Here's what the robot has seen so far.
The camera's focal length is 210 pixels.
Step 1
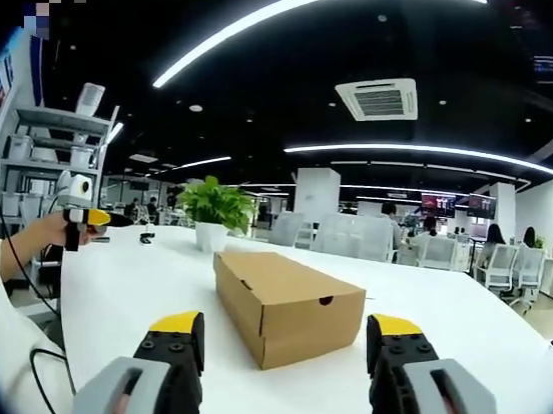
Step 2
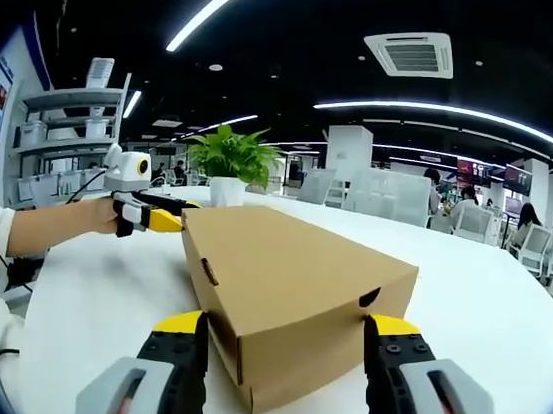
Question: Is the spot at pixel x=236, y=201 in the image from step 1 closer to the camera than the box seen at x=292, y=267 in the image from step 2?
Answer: no

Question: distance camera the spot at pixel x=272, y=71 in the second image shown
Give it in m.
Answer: 2.92 metres

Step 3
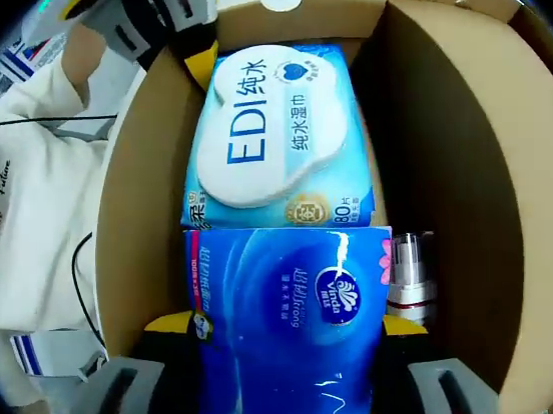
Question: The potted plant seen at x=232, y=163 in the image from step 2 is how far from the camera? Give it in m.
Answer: 0.73 metres

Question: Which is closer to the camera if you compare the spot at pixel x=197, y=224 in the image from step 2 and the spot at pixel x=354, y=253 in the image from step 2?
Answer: the spot at pixel x=354, y=253 in the image from step 2

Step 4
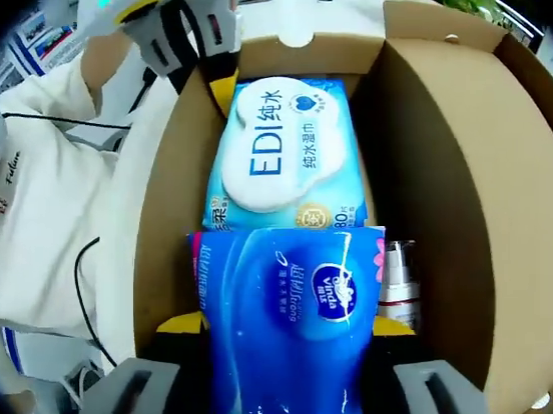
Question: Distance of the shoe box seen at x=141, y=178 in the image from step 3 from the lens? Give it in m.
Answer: 0.09 metres

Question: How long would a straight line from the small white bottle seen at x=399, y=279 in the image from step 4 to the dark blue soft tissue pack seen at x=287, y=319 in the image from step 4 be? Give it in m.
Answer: 0.08 metres

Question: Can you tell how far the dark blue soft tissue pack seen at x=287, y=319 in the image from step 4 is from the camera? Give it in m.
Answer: 0.07 metres

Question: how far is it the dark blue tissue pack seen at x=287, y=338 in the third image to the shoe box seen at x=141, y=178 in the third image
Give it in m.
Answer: 0.10 metres

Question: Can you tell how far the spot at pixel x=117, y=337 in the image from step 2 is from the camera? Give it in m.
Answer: 0.14 metres

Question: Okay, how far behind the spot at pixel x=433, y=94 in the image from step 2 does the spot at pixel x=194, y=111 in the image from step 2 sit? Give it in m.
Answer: 2.33 metres

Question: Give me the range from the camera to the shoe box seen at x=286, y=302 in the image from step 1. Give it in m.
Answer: 0.21 metres

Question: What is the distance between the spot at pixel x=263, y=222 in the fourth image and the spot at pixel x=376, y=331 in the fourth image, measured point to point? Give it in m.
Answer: 0.08 metres

